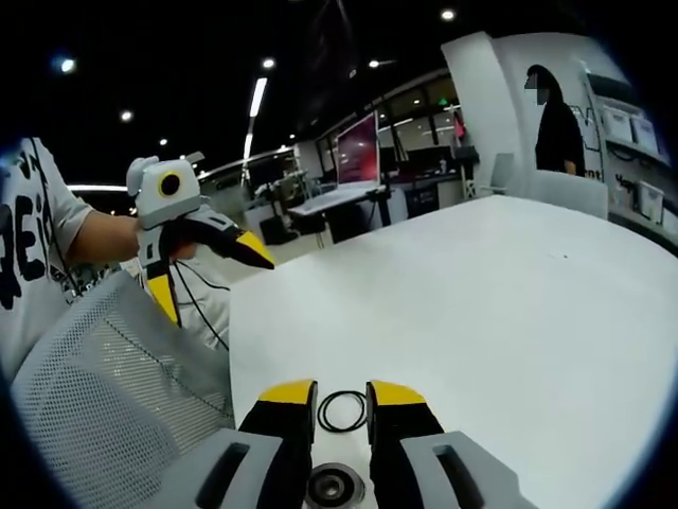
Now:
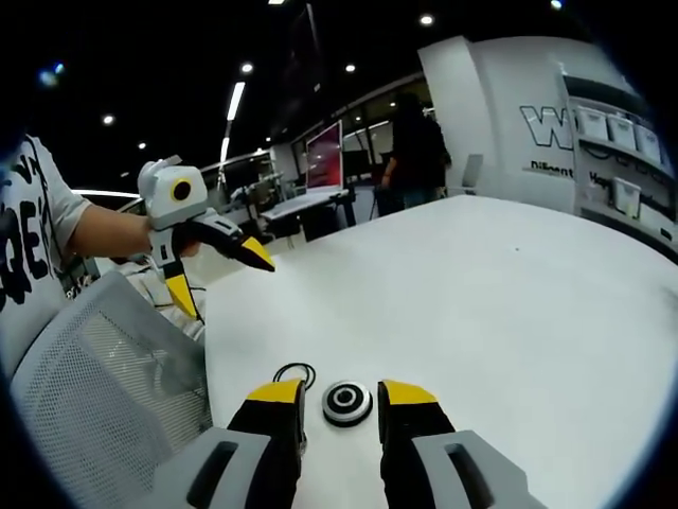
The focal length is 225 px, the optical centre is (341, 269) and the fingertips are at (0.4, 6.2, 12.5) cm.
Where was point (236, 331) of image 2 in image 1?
[261, 338]
